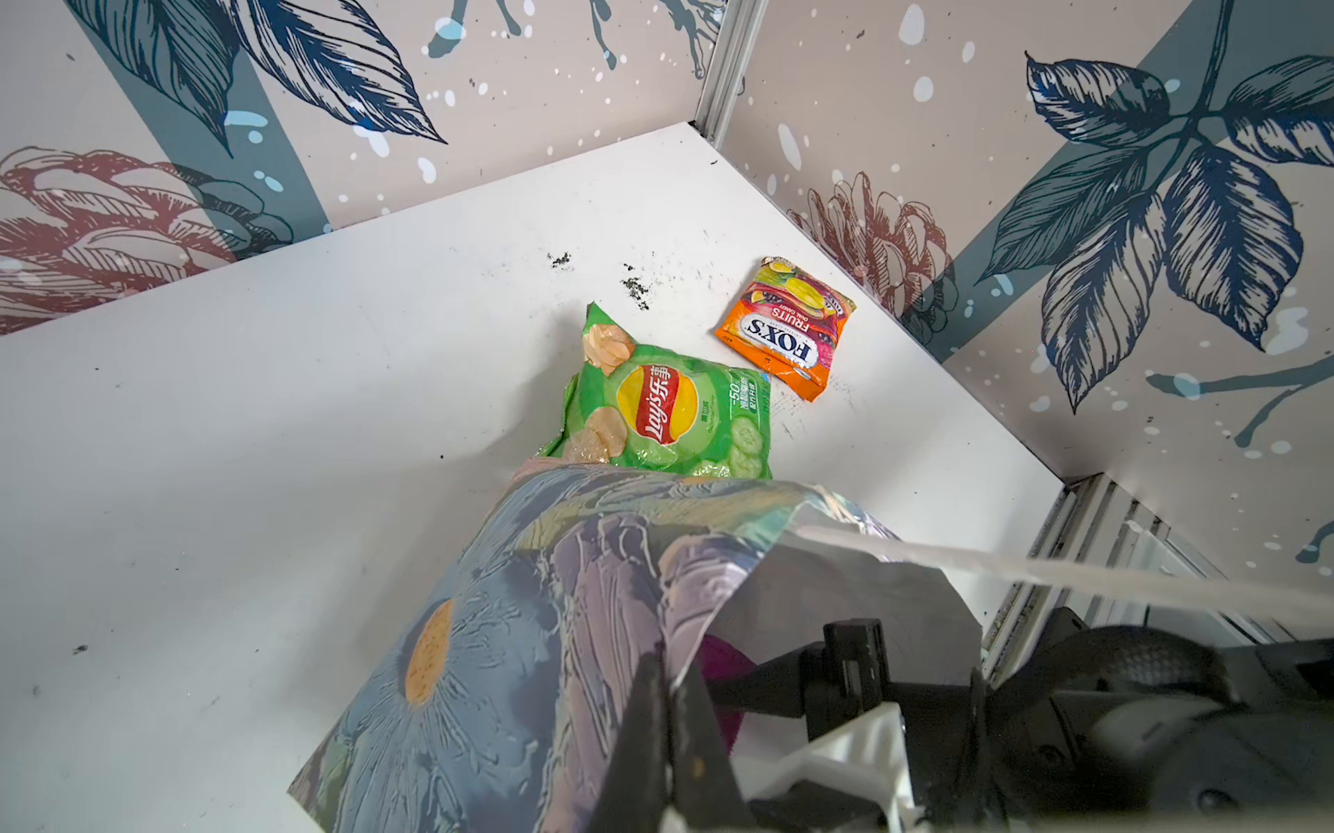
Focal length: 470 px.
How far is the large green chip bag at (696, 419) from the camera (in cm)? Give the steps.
Real size: about 18.9 cm
Opposite edges: (572, 380), (769, 443)
Size in pixels = sqrt((769 - 572)^2 + (443 - 380)^2) = 207 px
Depth = focal length * real size / size in pixels = 470 * 18.9 / 207 = 42.9 cm
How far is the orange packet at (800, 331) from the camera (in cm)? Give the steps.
Real size: about 12.3 cm
Opposite edges: (744, 293), (833, 353)
Size in pixels = sqrt((833 - 744)^2 + (353 - 293)^2) = 107 px
Depth = focal length * real size / size in pixels = 470 * 12.3 / 107 = 54.0 cm
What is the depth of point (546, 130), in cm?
60.1
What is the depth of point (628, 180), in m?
0.638
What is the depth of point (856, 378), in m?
0.568
